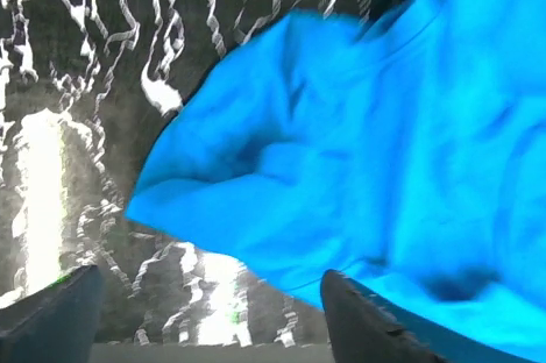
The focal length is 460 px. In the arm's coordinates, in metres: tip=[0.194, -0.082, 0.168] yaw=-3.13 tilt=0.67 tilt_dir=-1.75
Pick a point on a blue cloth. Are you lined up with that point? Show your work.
Blue cloth: at (405, 154)
Spot straight below the gripper: (181, 207)
Offset right in the image: about 0.162 m
Offset up in the image: about 0.031 m
Image right, in the arm's axes = (cos(yaw), sin(yaw)) = (cos(-3.13), sin(-3.13)) = (-1.000, -0.012)
Image up, in the arm's axes = (-sin(yaw), cos(yaw)) = (0.012, -1.000)
Move = offset right * image right + offset up * image up = 0.162 * (-1.000, -0.012) + 0.031 * (0.012, -1.000) = (-0.162, -0.033) m
Target = tip + move = (0.194, -0.082) + (-0.162, -0.033) = (0.032, -0.115) m
Distance to move = sqrt((-0.162)^2 + (-0.033)^2) = 0.165 m
Lined up (within 0.02 m)? 0.165 >= 0.02, so no
